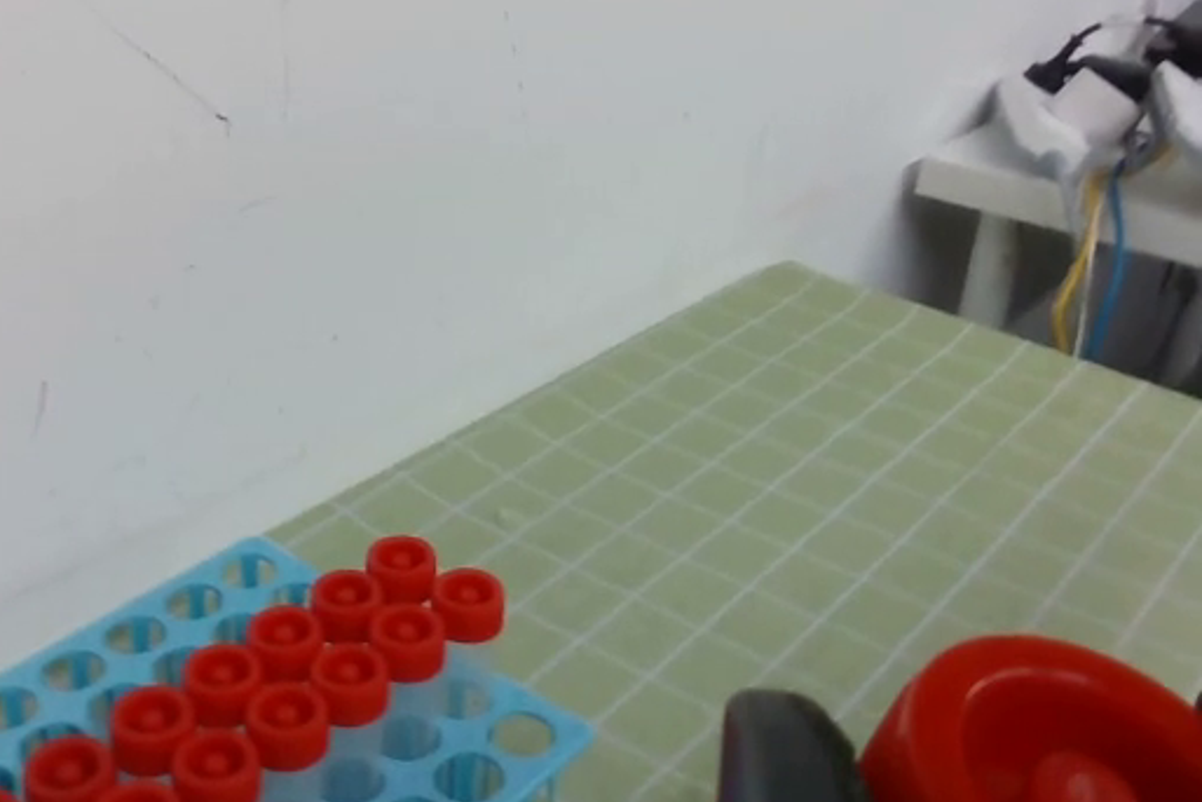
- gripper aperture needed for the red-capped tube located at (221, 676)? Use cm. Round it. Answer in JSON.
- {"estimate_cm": 3}
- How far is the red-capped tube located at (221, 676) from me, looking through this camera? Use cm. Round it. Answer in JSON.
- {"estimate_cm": 50}
